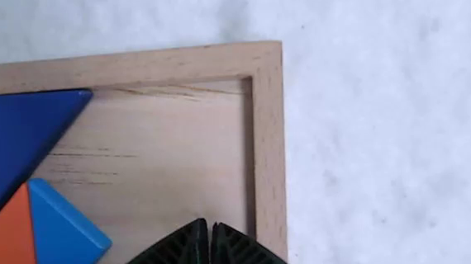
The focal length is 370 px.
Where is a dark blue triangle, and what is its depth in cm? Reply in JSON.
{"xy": [12, 145], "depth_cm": 13.1}
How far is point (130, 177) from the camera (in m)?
0.14
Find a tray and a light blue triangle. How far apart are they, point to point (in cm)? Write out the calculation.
Tray: pixel (268, 145), depth ≈ 12.7 cm
Light blue triangle: pixel (63, 244), depth ≈ 13.3 cm
Gap across the image ≈ 8.1 cm
Depth gap = 13.3 - 12.7 = 0.6 cm
Distance = √(gap across the image² + depth gap²) = √(8.1² + 0.6²) = 8.1 cm
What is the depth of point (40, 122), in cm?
13.0
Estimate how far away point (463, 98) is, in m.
0.12
